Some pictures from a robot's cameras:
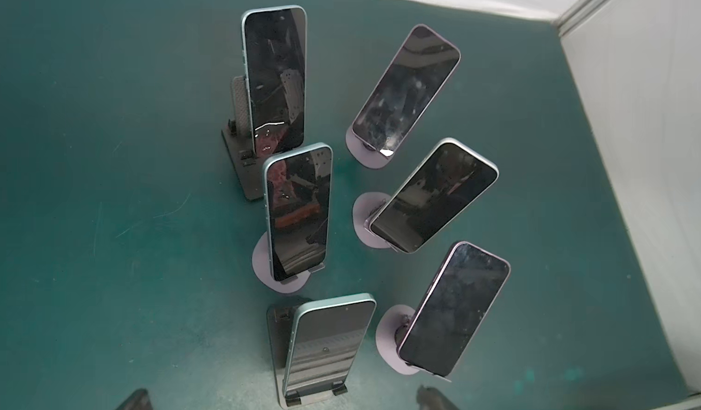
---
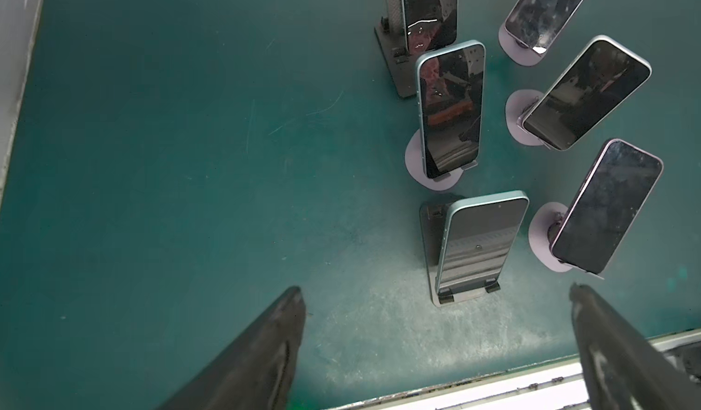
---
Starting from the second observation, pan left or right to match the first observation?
right
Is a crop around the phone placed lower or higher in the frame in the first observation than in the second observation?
lower
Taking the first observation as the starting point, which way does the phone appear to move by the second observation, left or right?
right
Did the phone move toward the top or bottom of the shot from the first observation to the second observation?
top
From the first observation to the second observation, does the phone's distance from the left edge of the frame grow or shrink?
grow
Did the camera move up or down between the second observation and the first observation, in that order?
up
